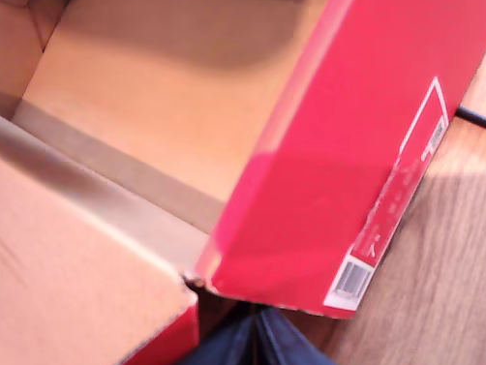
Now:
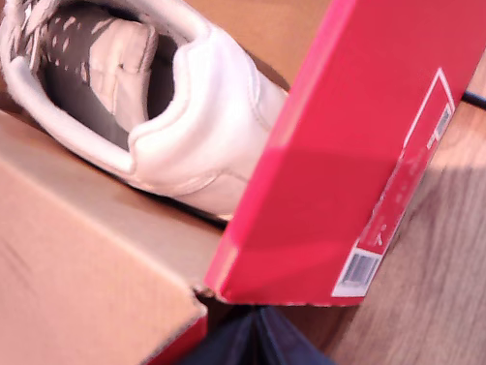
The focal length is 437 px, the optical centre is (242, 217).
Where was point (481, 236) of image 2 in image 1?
[470, 246]
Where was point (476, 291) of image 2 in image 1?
[466, 300]
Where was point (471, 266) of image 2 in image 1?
[461, 275]
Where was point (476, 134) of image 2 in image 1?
[464, 145]
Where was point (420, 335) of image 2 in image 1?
[412, 344]
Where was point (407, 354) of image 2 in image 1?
[399, 363]
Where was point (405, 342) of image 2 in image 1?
[397, 351]
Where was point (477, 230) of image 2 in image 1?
[466, 240]
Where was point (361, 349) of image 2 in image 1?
[354, 358]
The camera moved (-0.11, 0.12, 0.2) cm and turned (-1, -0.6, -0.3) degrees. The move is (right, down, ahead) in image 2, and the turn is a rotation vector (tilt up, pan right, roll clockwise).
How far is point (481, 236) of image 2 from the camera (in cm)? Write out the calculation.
Match in image 1: (470, 246)
Lens distortion: small
With the camera's turn undone = (470, 246) rotated by (1, 0.6, 0.3) degrees = (475, 240)
Disparity in x = 475 - 481 = -6 px, too small to triangulate
Depth ≈ 17.3 cm
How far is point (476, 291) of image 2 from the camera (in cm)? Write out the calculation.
Match in image 1: (466, 300)
Lens distortion: small
With the camera's turn undone = (466, 300) rotated by (1, 0.6, 0.3) degrees = (471, 294)
Disparity in x = 471 - 476 = -5 px, too small to triangulate
Depth ≈ 17.0 cm
